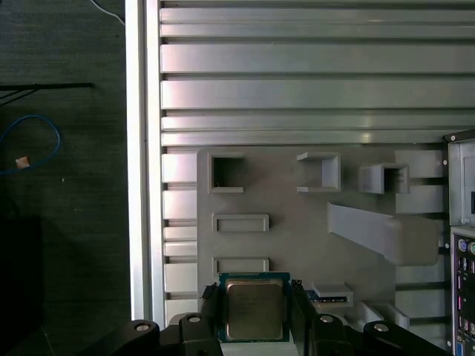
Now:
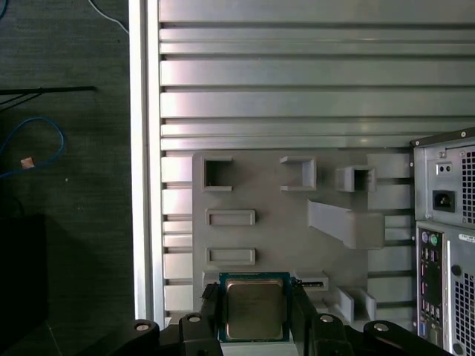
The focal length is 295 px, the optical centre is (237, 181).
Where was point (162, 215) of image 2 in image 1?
[163, 220]
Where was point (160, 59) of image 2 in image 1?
[160, 43]
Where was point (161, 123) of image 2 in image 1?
[161, 115]
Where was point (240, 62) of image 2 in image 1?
[250, 47]
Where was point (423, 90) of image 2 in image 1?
[457, 78]
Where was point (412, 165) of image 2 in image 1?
[445, 163]
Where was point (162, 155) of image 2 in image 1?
[162, 152]
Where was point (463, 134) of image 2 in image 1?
out of view
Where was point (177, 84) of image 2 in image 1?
[179, 71]
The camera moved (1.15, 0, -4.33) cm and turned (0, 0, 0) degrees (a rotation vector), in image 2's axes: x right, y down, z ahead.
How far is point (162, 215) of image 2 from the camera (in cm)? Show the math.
Match in image 1: (163, 220)
Lens distortion: small
With the camera's turn undone = (163, 220) rotated by (0, 0, 0) degrees = (163, 220)
Shift in y = 220 - 215 = 5 px, too small to triangulate
Estimated depth ~ 36.3 cm
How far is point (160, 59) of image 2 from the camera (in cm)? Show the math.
Match in image 1: (160, 43)
Lens distortion: small
With the camera's turn undone = (160, 43) rotated by (0, 0, 0) degrees = (160, 43)
Shift in y = 43 - 59 = -16 px
Pixels from centre = 43 - 181 = -138 px
Depth = (focal length * move down - pixels from centre * move ahead) / shift = (295 * 0 - (-138) * (-4.33)) / (-16) = (0 - 597.54) / (-16) = -597.54 / (-16) = 37.3 cm
